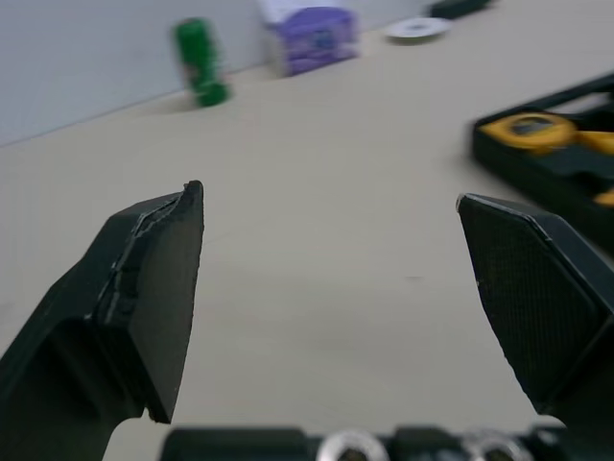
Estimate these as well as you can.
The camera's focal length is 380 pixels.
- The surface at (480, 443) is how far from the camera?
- roughly 5.5 cm
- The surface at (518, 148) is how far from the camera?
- roughly 28.8 cm
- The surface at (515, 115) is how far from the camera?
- roughly 32.3 cm
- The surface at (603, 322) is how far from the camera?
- roughly 5.5 cm
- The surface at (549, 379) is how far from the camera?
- roughly 6.6 cm
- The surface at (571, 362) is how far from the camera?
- roughly 6.1 cm
